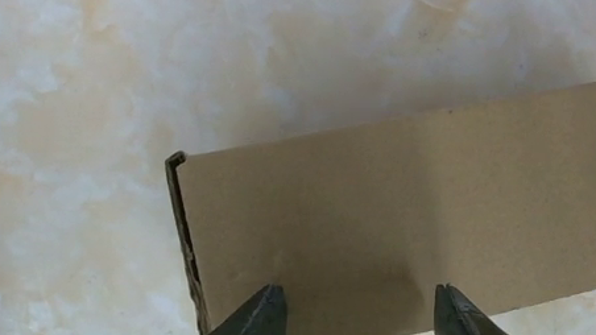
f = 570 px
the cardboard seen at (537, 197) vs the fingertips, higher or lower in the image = higher
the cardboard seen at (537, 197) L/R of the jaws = right
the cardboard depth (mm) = 163
